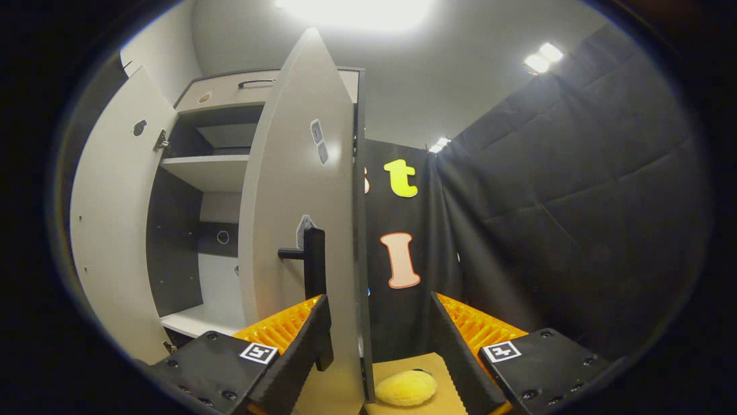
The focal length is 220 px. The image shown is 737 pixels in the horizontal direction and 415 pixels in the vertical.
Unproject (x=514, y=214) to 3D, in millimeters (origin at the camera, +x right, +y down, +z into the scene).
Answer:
(583, 33, 722)

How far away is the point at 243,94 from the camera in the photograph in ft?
1.271

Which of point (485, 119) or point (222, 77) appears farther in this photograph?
point (485, 119)

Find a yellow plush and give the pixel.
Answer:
[407, 387]

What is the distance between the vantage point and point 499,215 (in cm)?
80.0

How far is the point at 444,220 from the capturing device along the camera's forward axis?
110.0 centimetres

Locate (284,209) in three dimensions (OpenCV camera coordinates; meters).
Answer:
(-0.071, 0.002, 0.174)

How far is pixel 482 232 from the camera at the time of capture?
2.932 ft

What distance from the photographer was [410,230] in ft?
3.418

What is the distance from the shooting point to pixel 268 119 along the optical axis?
15.4 centimetres

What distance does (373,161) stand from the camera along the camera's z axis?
3.709ft

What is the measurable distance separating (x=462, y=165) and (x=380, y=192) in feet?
1.524

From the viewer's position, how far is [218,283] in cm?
51.8

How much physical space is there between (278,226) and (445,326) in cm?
14.4

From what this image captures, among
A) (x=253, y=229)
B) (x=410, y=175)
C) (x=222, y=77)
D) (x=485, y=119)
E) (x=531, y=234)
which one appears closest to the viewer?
(x=253, y=229)

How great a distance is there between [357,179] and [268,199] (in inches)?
9.39

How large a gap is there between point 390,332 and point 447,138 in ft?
4.329
